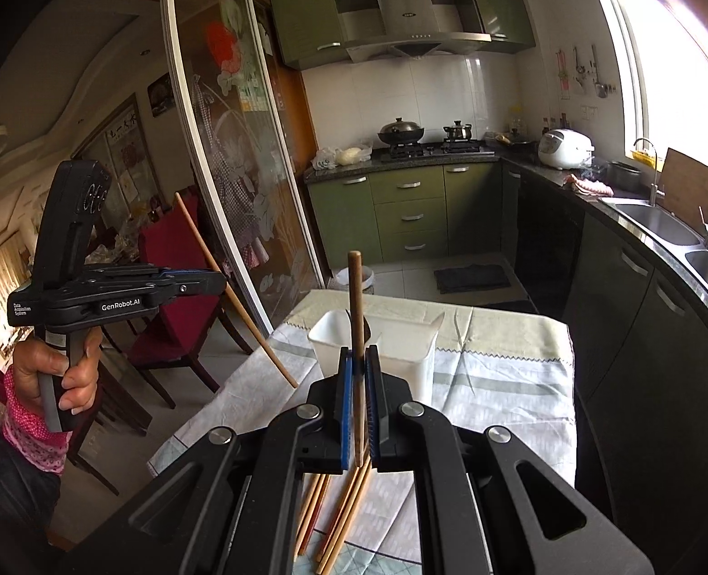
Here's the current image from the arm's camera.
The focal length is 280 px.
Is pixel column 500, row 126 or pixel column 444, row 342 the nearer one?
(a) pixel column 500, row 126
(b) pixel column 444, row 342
b
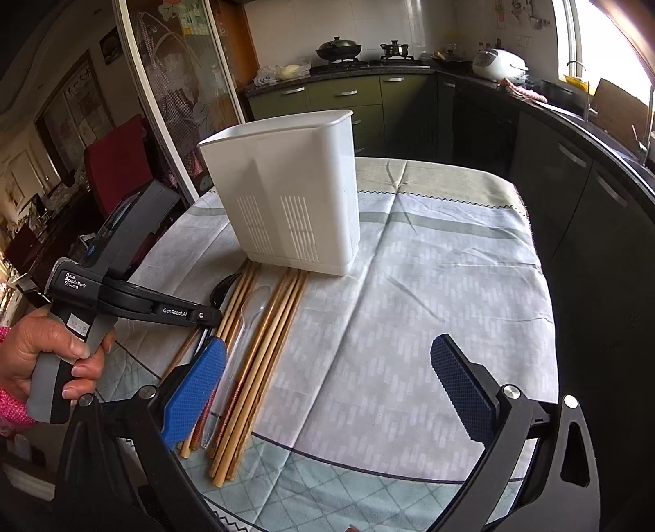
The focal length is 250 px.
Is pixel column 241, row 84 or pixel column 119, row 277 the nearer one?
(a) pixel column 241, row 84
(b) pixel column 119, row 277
b
